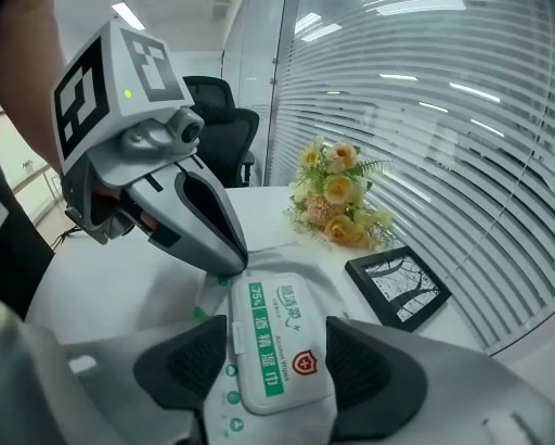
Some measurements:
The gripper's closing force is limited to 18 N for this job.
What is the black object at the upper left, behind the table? an office chair
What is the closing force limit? 18 N
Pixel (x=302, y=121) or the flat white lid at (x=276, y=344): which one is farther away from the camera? My answer is pixel (x=302, y=121).
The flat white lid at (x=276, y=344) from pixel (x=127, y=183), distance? I get 134 millimeters.
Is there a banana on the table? no
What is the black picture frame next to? the window blinds
